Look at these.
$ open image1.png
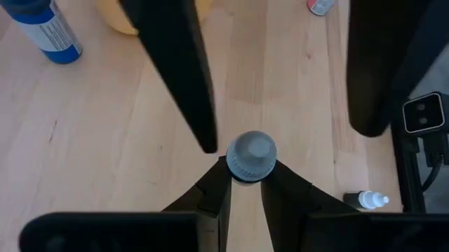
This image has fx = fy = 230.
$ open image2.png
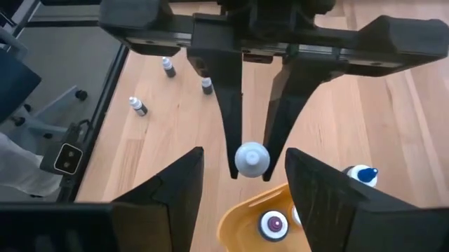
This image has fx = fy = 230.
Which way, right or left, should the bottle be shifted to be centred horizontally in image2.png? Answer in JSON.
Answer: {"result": "right"}
